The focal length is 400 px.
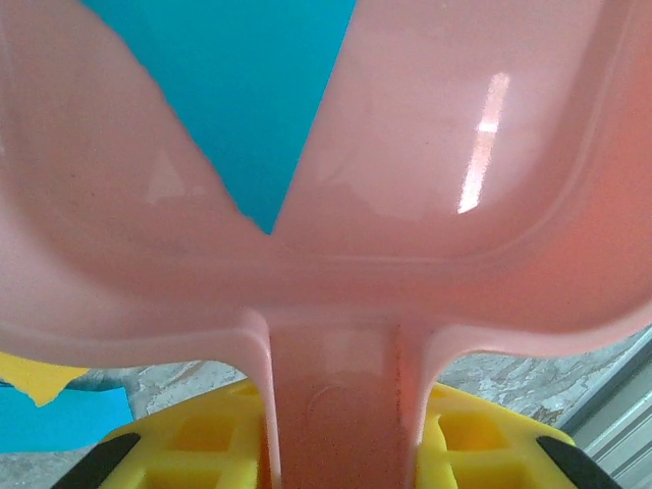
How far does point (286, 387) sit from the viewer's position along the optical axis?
64 millimetres

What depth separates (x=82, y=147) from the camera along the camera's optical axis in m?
0.084

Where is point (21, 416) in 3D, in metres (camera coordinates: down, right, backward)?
(0.060, -0.108, -0.139)

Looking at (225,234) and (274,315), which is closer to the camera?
(274,315)

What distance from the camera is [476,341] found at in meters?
0.061

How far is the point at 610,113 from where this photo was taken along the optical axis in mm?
89

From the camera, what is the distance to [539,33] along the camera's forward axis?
0.291 feet

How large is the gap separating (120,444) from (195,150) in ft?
0.191

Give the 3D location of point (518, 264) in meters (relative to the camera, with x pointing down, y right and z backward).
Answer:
(0.004, 0.043, -0.091)

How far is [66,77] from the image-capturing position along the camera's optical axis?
3.19 inches

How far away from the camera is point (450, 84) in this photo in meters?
0.090

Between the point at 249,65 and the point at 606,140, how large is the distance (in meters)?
0.081

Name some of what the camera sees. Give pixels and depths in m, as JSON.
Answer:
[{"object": "dustpan handle", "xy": [336, 408], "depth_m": 0.065}, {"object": "cyan scrap", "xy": [246, 92], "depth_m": 0.086}]

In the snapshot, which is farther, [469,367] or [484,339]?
[469,367]

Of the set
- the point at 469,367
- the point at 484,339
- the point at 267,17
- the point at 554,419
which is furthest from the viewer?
the point at 554,419

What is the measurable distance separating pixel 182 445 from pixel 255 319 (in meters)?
0.024

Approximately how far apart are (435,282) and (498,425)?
0.108 ft

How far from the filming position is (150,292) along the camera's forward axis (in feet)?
0.258
